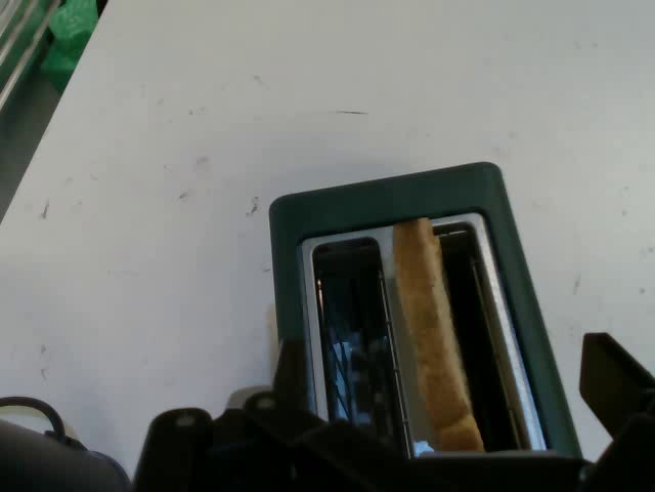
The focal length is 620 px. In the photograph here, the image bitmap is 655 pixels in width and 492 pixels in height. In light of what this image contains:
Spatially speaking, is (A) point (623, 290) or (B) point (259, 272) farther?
(B) point (259, 272)

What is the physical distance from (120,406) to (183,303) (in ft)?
0.295

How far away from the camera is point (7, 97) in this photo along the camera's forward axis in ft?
2.267

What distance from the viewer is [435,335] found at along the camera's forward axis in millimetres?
237

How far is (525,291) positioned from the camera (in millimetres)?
296

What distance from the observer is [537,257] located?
0.477m

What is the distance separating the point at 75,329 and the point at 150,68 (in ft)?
0.933

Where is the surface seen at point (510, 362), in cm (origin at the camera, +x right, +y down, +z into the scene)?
(8.2, 5.3, 28.1)

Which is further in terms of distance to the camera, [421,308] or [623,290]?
[623,290]

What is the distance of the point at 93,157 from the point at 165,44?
0.150m

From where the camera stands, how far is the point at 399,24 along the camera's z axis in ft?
2.033

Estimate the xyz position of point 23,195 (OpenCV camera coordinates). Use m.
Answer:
(-0.283, -0.046, 0.581)

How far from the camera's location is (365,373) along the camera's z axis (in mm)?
376

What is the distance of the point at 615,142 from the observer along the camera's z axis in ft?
1.694

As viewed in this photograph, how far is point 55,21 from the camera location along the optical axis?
30.71 inches

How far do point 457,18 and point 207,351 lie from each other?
1.305 feet

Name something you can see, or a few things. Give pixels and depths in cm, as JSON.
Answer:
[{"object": "toast", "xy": [430, 339], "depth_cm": 23.7}]

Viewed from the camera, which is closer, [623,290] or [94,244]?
[623,290]
